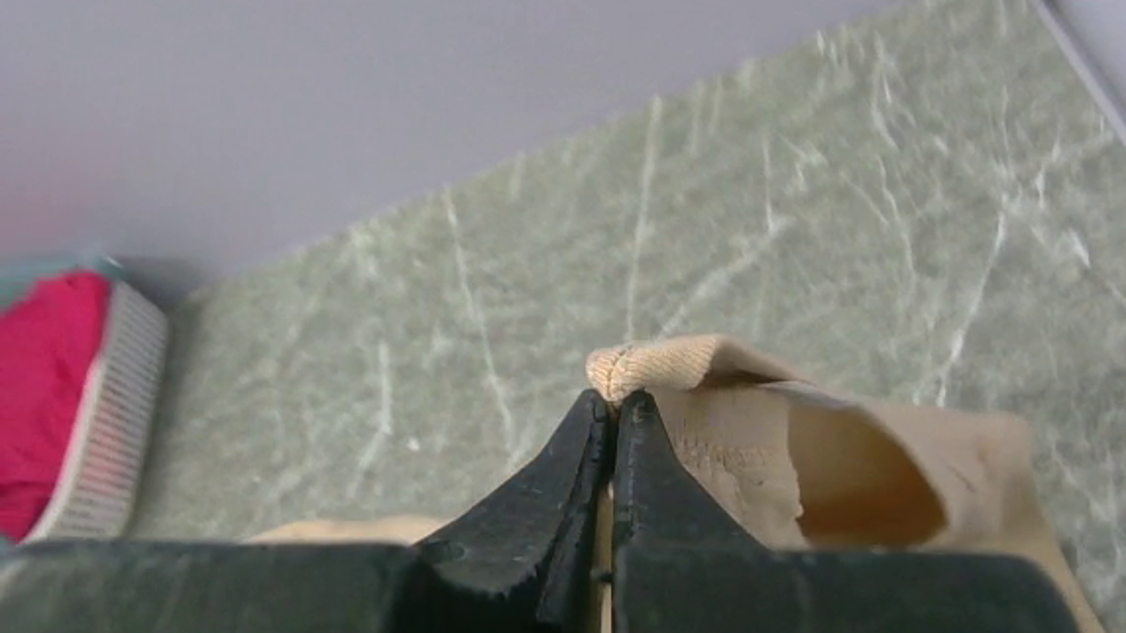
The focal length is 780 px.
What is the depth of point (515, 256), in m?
0.73
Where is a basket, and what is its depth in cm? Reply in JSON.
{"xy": [93, 494], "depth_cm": 71.7}
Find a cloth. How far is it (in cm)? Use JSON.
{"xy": [54, 327], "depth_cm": 79.6}
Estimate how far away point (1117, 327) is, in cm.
49.2
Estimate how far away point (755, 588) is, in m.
0.03
